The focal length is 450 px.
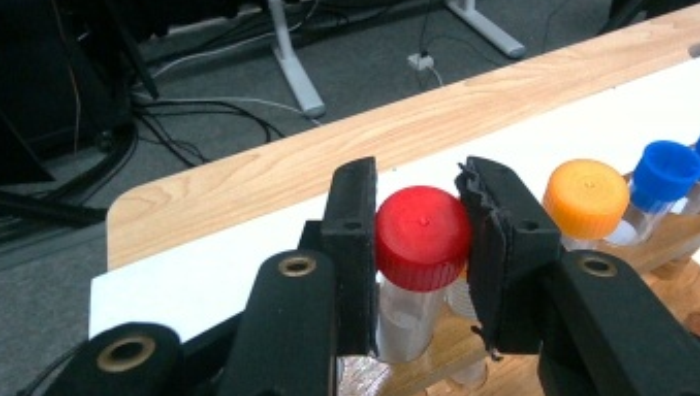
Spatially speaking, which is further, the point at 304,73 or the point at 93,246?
the point at 304,73

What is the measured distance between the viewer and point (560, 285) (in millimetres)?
68

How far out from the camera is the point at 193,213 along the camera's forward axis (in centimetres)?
32.7

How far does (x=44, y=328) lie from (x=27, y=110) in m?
0.523

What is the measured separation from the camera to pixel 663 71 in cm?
35.4

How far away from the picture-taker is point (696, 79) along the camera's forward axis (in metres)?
0.343

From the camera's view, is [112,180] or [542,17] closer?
[112,180]

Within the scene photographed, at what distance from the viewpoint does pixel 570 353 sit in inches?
2.65

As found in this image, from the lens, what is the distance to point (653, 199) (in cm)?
12.8

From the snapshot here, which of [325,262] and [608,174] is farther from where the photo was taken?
[608,174]

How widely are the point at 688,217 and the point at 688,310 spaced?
0.250ft

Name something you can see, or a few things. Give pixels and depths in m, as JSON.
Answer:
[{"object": "orange-capped tube", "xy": [585, 201], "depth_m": 0.113}, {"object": "red-capped tube", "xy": [416, 275], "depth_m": 0.089}]

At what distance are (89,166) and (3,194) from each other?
0.844 feet

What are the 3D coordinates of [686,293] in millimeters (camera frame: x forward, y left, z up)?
(205, -162, -46)

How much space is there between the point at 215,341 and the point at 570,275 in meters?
0.055

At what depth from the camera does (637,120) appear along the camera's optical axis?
1.036 ft

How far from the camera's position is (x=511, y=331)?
3.10 inches

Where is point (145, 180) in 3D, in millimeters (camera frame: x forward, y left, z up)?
(1283, 569, 50)
